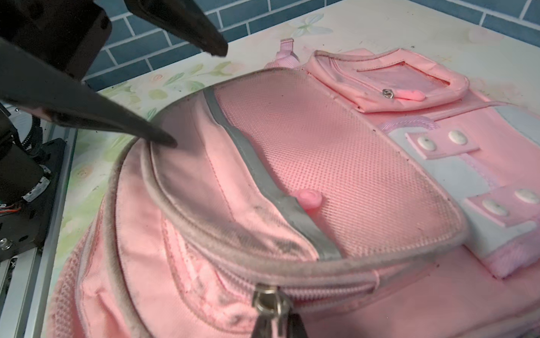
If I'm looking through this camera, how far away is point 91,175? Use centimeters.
37.7 centimeters
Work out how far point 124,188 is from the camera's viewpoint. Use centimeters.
15.0 centimeters
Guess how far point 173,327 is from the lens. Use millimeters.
101 millimeters
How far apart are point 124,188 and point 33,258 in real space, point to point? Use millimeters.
258 millimeters
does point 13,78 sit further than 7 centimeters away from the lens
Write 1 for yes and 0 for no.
1
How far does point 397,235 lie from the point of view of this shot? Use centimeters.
11.7 centimeters
